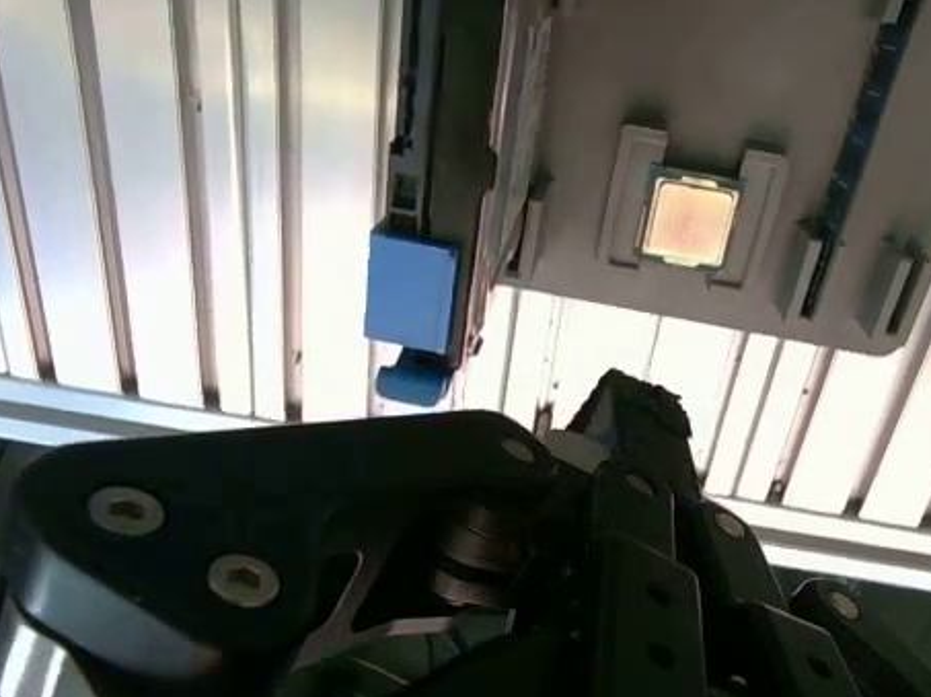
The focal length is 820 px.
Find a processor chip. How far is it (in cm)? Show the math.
Location: (691, 208)
Endpoints: (678, 263), (699, 177)
Size in pixels = √((699 - 678)² + (263 - 177)²) = 89 px
Physical size ≈ 3.3 cm
Distance from the camera = focal length · physical size / size in pixels = 820 · 3.3 / 89 = 30.4 cm
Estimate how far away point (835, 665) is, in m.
0.100
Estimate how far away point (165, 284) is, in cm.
36.4
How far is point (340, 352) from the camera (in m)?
0.378
